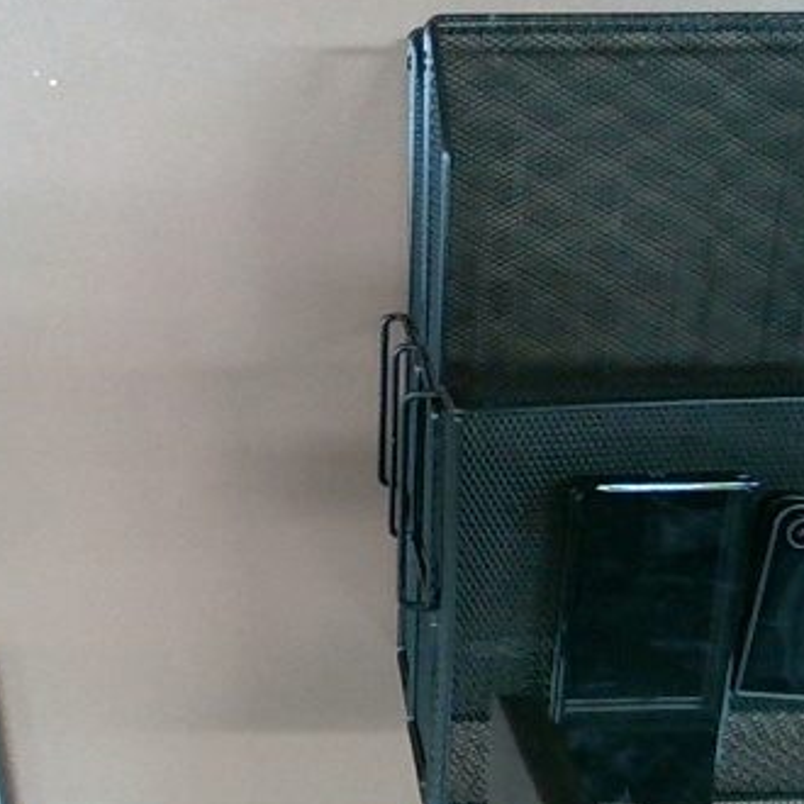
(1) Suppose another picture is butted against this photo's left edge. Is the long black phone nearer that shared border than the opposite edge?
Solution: No
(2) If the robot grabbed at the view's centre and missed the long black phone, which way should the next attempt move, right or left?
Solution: Right
